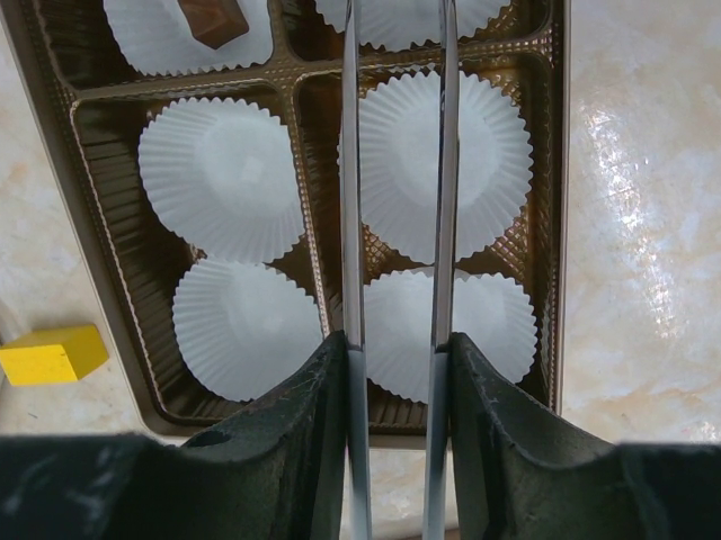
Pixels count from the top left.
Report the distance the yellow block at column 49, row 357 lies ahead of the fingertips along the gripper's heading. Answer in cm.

About 6.2 cm

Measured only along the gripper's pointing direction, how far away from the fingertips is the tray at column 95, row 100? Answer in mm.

About 97 mm

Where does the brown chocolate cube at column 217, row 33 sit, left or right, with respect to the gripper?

Left

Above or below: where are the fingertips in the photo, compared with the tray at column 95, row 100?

Below

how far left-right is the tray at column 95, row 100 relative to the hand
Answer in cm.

Left 12.5 cm

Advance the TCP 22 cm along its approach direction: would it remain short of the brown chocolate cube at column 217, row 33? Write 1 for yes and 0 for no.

0

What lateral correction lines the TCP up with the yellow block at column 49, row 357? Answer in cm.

Left 20.8 cm

